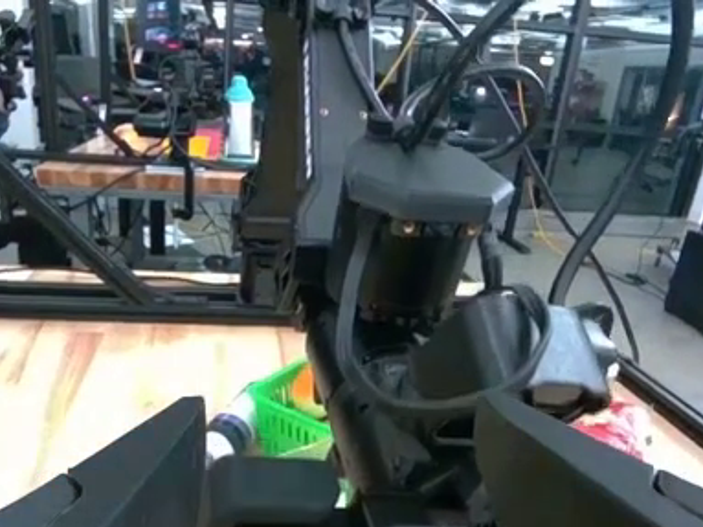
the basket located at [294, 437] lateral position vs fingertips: 0.5 in left.
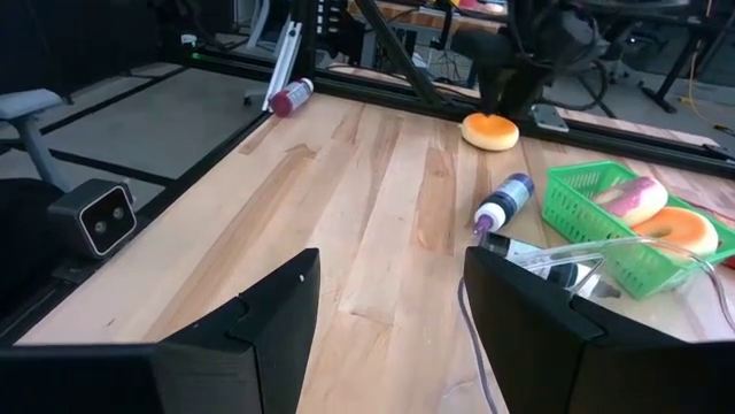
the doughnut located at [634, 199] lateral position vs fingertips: 9.4 in right.
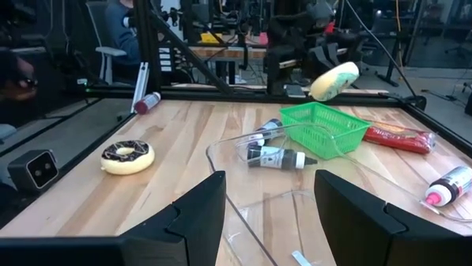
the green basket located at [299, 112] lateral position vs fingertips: 3.5 in right.
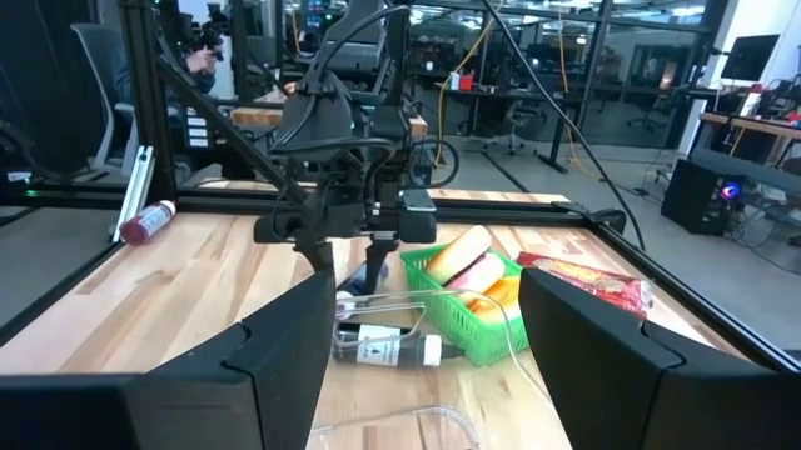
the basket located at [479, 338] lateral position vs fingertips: 2.5 in right.
